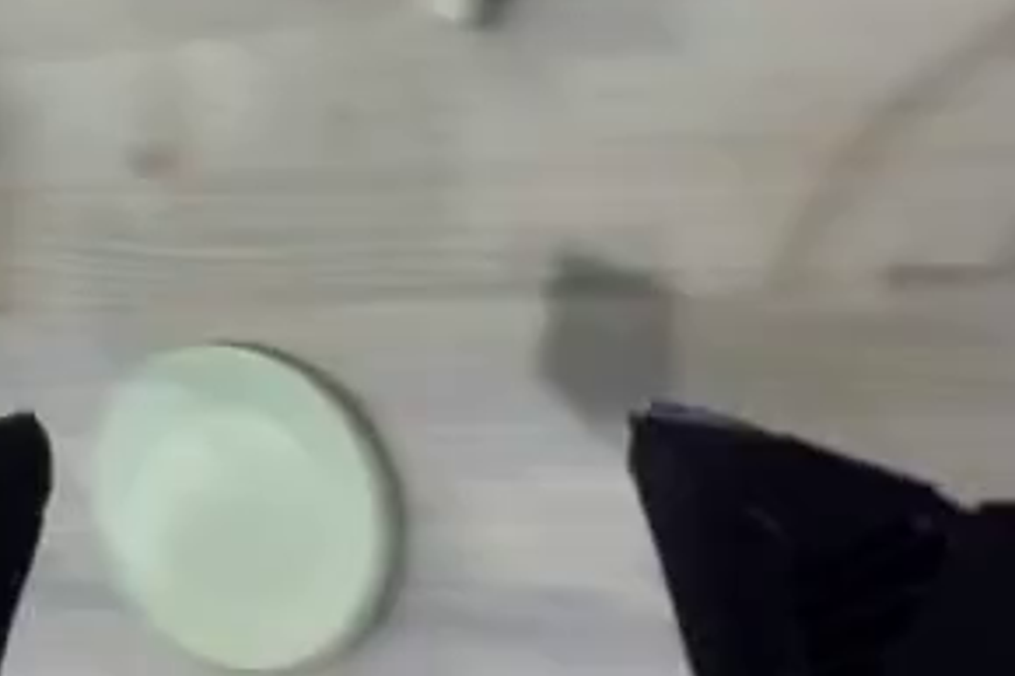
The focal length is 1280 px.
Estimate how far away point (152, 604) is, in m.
0.473
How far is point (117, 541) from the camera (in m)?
0.476
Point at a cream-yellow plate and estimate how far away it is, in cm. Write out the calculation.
Location: (239, 502)
Opposite edges: (246, 345), (246, 670)
Apparent size = 670 − 345 = 325 px
True size ≈ 11.7 cm
Depth = focal length × true size / apparent size = 1280 × 11.7 / 325 = 46.1 cm
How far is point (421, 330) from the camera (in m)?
0.420
